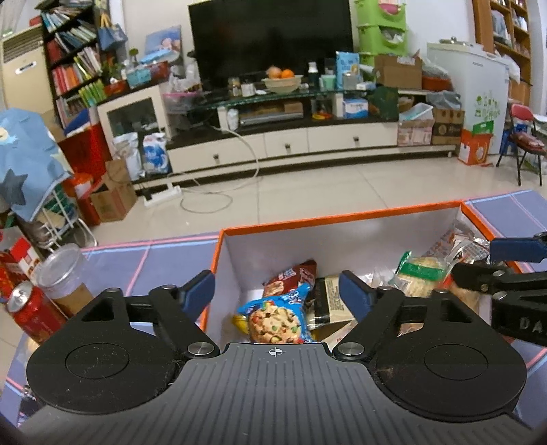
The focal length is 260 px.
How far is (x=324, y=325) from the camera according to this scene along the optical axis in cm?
22.7

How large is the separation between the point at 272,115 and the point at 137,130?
0.91 m

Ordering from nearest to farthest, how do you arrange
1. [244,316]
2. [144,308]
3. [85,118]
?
1. [144,308]
2. [244,316]
3. [85,118]

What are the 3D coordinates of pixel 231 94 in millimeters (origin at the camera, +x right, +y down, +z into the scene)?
(-279, -689, 1346)

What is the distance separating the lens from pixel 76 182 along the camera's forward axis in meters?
1.22

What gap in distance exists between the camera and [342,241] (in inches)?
10.86

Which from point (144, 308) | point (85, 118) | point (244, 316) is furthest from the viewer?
point (85, 118)

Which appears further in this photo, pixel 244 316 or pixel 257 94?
pixel 257 94

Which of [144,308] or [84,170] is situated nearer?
[144,308]

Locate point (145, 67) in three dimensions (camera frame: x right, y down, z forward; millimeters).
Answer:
(-849, -925, 1247)

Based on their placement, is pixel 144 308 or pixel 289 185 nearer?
pixel 144 308

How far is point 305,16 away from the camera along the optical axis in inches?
48.86

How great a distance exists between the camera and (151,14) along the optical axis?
135.6cm

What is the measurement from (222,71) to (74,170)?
1219 millimetres

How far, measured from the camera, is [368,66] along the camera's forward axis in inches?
58.76

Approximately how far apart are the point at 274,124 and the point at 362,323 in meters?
1.44

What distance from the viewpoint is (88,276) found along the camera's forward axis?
10.45 inches

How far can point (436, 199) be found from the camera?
115.6 centimetres

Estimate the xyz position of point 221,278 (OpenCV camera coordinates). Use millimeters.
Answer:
(-56, 61, 234)

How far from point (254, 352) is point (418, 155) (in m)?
1.83

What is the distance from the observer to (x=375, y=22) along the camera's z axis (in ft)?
4.23

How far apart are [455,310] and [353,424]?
5.8 centimetres

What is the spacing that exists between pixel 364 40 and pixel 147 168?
1.75 metres
